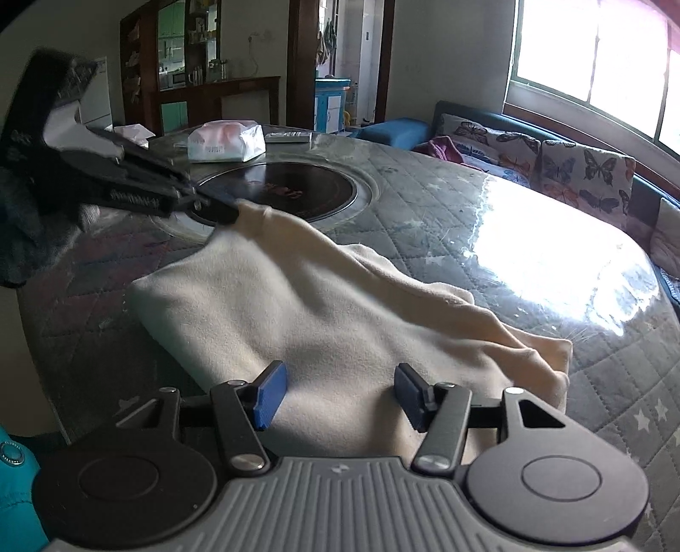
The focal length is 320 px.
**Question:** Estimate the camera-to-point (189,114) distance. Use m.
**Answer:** 2.583 m

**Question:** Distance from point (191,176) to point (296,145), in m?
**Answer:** 0.235 m

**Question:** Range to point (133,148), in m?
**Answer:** 0.196 m

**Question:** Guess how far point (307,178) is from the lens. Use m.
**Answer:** 0.447 m

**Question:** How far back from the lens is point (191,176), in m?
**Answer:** 0.458 m

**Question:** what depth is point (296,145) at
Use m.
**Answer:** 0.594 m

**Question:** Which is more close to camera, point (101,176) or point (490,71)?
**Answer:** point (101,176)

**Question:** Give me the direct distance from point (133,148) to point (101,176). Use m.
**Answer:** 0.085 m

